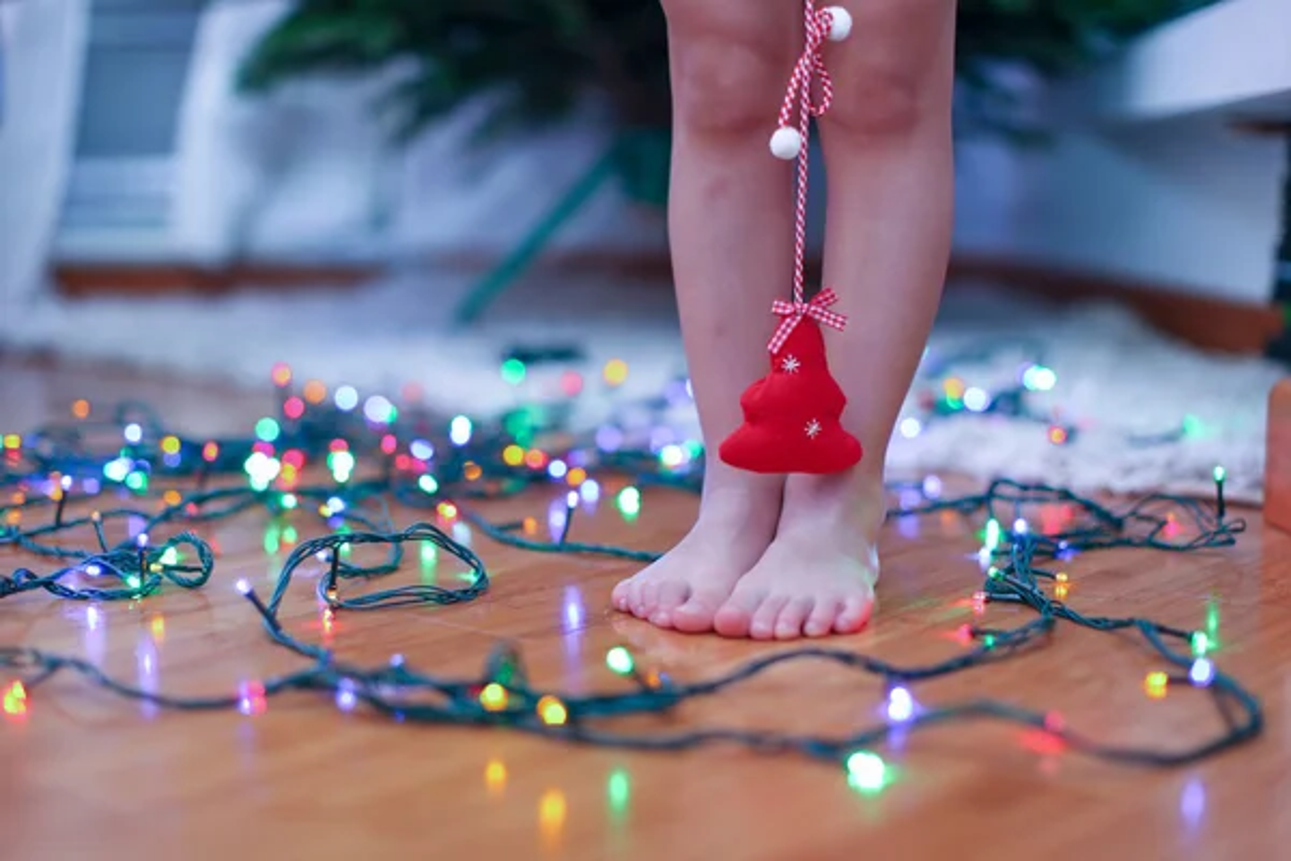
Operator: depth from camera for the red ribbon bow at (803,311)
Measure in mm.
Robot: roughly 1240 millimetres
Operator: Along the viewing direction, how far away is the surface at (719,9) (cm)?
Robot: roughly 126.8 centimetres
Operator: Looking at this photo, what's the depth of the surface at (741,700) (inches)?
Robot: roughly 44.0 inches
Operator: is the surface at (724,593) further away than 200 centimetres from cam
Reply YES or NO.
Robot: NO
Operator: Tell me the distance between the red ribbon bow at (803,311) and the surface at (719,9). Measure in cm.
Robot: roughly 18.3 centimetres
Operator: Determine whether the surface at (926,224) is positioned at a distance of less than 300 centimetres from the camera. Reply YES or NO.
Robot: YES
